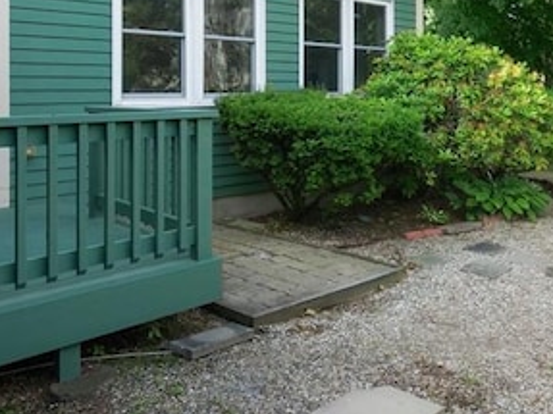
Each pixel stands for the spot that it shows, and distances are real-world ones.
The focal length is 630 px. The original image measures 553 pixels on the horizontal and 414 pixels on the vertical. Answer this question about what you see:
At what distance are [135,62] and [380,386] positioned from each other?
4.18 metres

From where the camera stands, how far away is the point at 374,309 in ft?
12.5

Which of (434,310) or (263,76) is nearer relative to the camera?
(434,310)

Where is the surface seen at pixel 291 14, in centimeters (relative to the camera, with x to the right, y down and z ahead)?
(18, -211, 680)

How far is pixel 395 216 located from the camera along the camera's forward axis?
626 centimetres

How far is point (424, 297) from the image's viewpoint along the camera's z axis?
3.97 metres

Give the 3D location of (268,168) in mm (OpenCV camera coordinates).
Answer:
(-47, -355, 5734)

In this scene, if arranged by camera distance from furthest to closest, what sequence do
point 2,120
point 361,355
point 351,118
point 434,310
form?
1. point 351,118
2. point 434,310
3. point 361,355
4. point 2,120

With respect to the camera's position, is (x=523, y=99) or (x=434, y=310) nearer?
(x=434, y=310)

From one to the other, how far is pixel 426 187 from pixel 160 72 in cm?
303

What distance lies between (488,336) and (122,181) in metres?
2.63

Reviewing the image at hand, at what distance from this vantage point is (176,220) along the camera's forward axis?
3.37 metres

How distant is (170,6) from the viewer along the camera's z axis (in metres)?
6.09

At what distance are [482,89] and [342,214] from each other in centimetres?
186

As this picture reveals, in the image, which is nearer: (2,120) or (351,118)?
(2,120)

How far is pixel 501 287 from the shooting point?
409cm

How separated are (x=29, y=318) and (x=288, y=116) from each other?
2.95m

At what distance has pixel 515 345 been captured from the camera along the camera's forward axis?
10.4ft

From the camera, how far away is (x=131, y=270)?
125 inches

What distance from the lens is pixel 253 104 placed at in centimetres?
571

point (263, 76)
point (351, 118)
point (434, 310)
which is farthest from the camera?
point (263, 76)

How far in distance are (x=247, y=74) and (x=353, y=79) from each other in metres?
1.44

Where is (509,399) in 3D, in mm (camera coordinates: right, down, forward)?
(991, 815, 2626)
